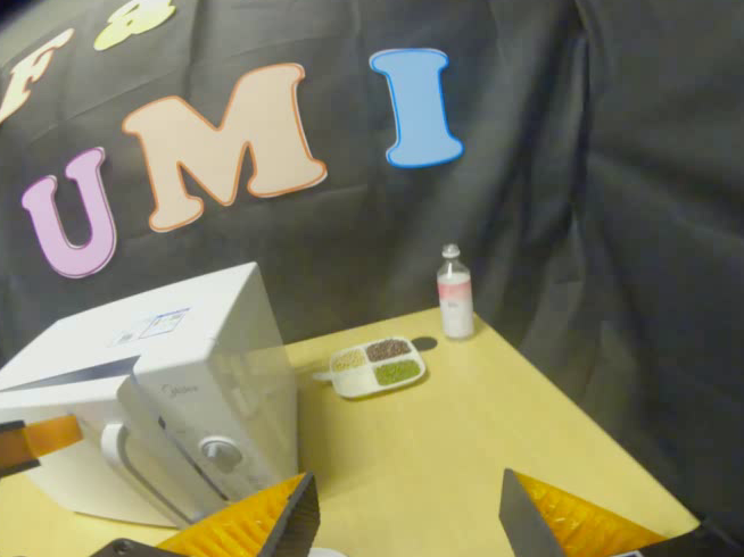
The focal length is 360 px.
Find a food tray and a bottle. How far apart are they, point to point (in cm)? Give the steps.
Food tray: at (375, 367), depth: about 60.8 cm
Bottle: at (456, 299), depth: about 61.7 cm
Offset across the image: about 19.0 cm
Depth offset = 61.7 - 60.8 = 0.9 cm
Straight-line distance = sqrt(offset across the image^2 + depth offset^2) = sqrt(19.0^2 + 0.9^2) = 19.0 cm
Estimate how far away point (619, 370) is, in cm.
79.4
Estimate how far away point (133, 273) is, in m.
0.58
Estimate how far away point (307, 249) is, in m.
0.67
